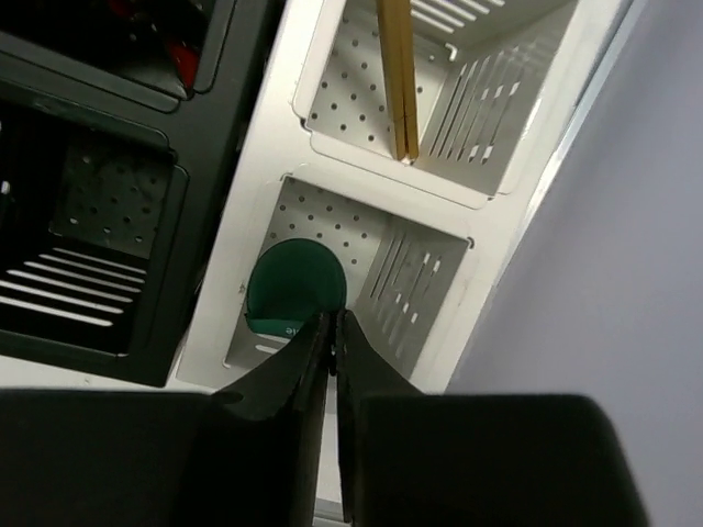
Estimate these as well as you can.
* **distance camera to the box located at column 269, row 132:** 14.0 centimetres
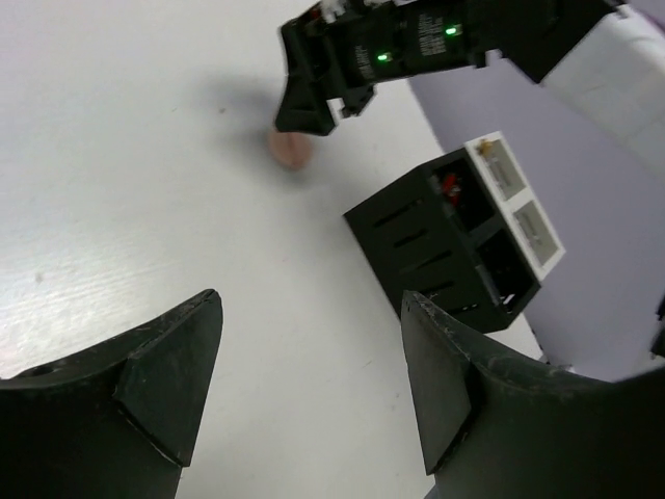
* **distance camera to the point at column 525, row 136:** 65.6 centimetres
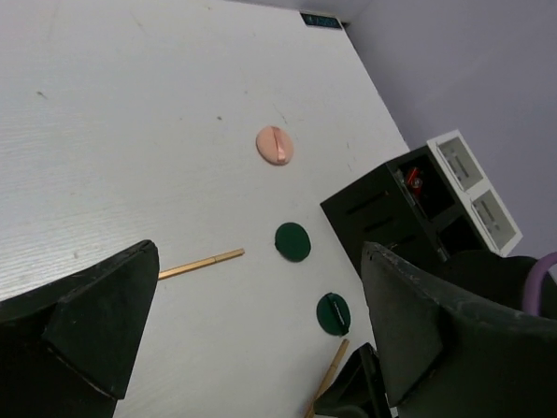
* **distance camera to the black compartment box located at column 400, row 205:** 43.7 centimetres
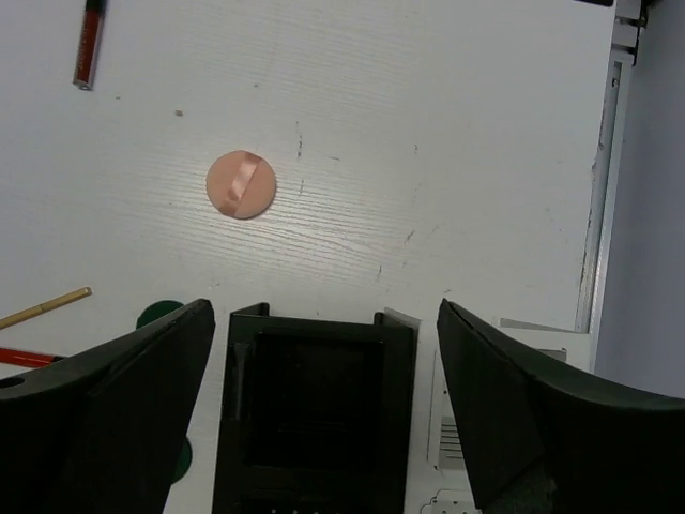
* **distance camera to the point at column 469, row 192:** 38.6 centimetres
